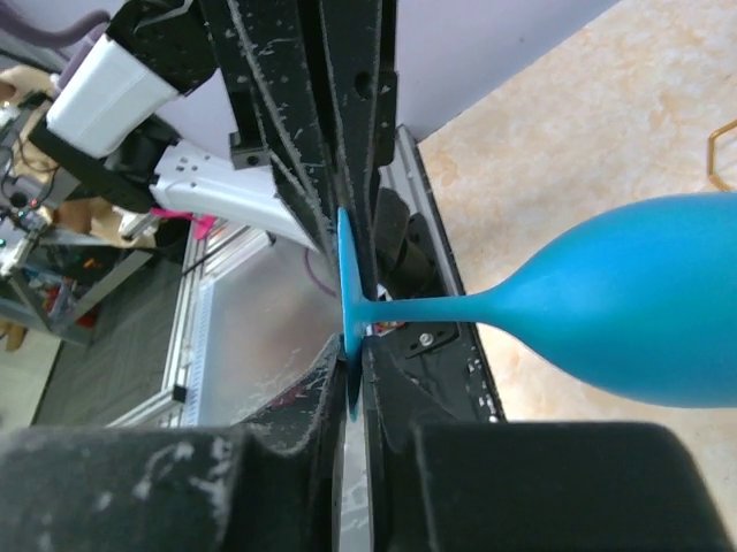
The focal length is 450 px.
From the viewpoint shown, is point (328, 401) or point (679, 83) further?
point (679, 83)

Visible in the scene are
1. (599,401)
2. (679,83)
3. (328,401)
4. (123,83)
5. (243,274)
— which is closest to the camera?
(328,401)

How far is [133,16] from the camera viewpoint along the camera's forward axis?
24.7 cm

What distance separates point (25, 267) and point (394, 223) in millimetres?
3824

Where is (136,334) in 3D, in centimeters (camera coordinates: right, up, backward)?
(-153.3, -36.0, -296.5)

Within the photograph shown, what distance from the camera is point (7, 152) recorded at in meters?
0.665

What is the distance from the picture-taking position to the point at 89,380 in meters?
3.127

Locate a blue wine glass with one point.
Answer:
(645, 311)

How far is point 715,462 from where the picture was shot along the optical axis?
1.007 feet

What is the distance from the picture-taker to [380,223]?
452 mm

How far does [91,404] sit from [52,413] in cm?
68.5

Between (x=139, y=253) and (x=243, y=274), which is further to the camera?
(x=139, y=253)

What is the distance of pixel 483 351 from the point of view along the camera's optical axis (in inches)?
18.21

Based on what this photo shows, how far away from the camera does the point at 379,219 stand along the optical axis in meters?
0.451

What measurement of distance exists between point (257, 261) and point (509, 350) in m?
0.526

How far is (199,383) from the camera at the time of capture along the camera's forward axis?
0.751 metres

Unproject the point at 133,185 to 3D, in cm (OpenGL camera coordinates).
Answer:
(-23.2, 9.3, -44.2)

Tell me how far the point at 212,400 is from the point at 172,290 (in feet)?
7.998
